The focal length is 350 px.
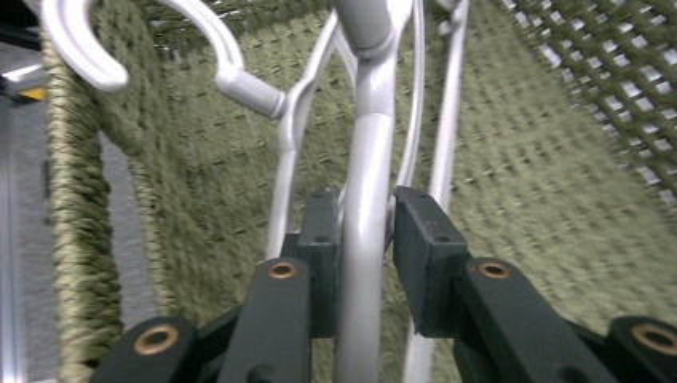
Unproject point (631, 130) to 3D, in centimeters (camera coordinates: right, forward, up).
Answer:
(16.9, 19.8, 3.6)

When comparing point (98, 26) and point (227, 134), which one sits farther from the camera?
point (227, 134)

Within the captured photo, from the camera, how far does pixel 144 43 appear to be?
8.22 inches

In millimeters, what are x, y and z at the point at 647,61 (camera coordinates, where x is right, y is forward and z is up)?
(161, 179, 68)

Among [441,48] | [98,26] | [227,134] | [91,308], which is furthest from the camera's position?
[441,48]

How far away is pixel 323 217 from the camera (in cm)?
8.8

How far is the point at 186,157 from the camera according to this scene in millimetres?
217

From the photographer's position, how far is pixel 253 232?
20.0 centimetres

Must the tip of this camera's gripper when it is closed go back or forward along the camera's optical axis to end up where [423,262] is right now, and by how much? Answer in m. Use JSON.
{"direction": "back", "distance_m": 0.036}

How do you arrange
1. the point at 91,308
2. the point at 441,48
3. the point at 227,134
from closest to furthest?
the point at 91,308 → the point at 227,134 → the point at 441,48

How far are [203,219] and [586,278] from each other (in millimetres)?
215

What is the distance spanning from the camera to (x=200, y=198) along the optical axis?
0.682 feet

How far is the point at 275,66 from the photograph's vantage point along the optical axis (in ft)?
0.800

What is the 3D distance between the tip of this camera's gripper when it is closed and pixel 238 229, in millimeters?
111

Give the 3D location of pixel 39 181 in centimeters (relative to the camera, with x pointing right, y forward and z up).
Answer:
(-84.5, 96.8, 3.0)

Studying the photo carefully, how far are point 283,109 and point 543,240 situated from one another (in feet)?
0.519

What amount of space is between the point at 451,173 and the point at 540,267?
7.0 cm

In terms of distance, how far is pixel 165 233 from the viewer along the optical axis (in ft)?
0.482

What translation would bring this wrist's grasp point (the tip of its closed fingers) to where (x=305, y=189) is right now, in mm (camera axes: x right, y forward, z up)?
(-29, 96, 9)

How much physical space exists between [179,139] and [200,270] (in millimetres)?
91

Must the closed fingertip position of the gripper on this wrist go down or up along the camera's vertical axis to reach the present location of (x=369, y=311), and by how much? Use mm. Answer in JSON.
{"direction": "down", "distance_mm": 22}

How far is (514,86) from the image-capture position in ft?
0.755

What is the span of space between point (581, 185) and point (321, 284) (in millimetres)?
195

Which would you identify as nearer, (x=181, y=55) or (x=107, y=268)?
(x=107, y=268)

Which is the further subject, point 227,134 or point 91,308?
point 227,134

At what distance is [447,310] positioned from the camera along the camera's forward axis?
7.8cm

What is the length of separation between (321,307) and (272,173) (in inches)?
5.67
